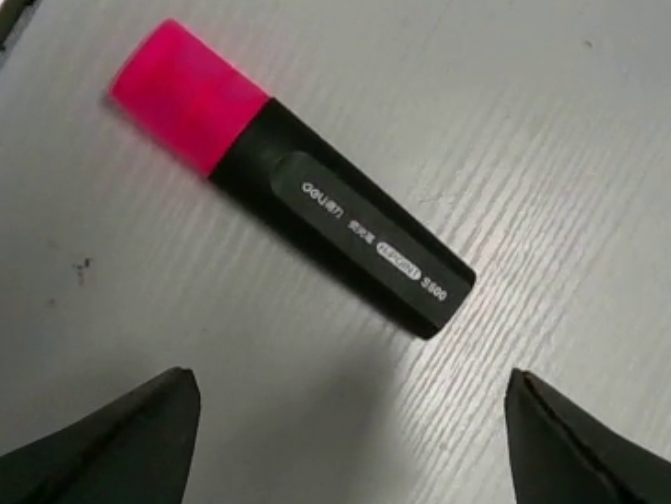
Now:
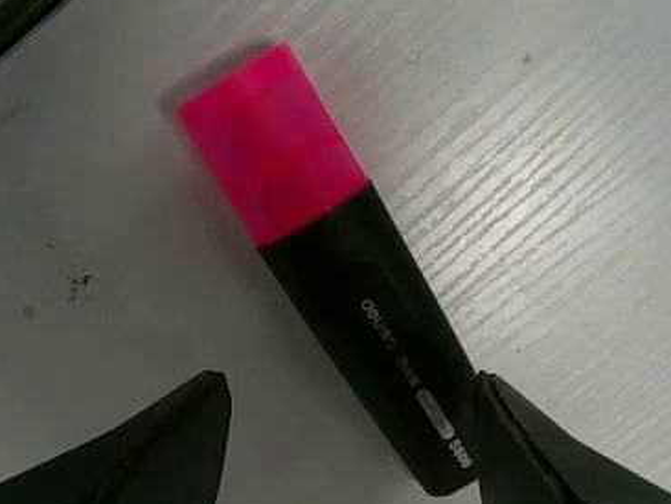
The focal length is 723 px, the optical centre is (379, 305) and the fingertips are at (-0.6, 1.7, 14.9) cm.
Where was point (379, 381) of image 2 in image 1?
[344, 257]
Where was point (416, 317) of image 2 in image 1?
[351, 189]
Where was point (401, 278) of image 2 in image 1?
[326, 161]
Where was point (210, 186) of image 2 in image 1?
[157, 157]
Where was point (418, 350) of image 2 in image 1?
[363, 213]
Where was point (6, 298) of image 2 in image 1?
[29, 299]
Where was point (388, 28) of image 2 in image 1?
out of view
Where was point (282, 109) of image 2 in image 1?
[183, 65]
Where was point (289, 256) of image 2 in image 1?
[231, 173]
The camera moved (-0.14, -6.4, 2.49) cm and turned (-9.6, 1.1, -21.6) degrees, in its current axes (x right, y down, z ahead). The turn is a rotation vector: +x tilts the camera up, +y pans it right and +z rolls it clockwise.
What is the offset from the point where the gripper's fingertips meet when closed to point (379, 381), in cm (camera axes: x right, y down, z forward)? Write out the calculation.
Match in image 1: (344, 257)
Lens distortion: small
Corrected for the turn = (344, 257) rotated by (9.6, -1.1, 21.6) degrees = (373, 123)
Shift in y = 123 - 381 = -258 px
Pixels from centre = 123 - 305 = -182 px
Depth = (focal length · move down - pixels from centre · move ahead) / shift = (723 · (-6.4) - (-182) · 2.49) / (-258) = (-4627.2 - (-453.18)) / (-258) = -4174.02 / (-258) = 16.2 cm
Right of the camera = (x - centre x) · depth / focal length = (379 - 379) · 16.2 / 723 = 0.0 cm
Down from the camera = (y - centre y) · depth / focal length = (381 - 305) · 16.2 / 723 = 1.7 cm
From the fingertips = (right, down, depth) - fingertips = (0.0, 1.7, 16.2) - (-0.6, 1.7, 14.9) = (0.6, 0.0, 1.3) cm
Between the fingers? maybe
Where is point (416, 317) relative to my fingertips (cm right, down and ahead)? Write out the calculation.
Match in image 1: (351, 189)
Lens distortion: small
Corrected for the turn = (351, 189) rotated by (9.6, -1.1, 21.6) degrees = (406, 58)
Shift in y = 58 - 317 = -259 px
Pixels from centre = 58 - 305 = -247 px
Depth = (focal length · move down - pixels from centre · move ahead) / shift = (723 · (-6.4) - (-247) · 2.49) / (-259) = (-4627.2 - (-615.03)) / (-259) = -4012.17 / (-259) = 15.5 cm
Right of the camera = (x - centre x) · depth / focal length = (416 - 379) · 15.5 / 723 = 0.8 cm
Down from the camera = (y - centre y) · depth / focal length = (317 - 305) · 15.5 / 723 = 0.3 cm
From the fingertips = (right, down, depth) - fingertips = (0.8, 0.3, 15.5) - (-0.6, 1.7, 14.9) = (1.4, -1.4, 0.6) cm
Between the fingers? maybe
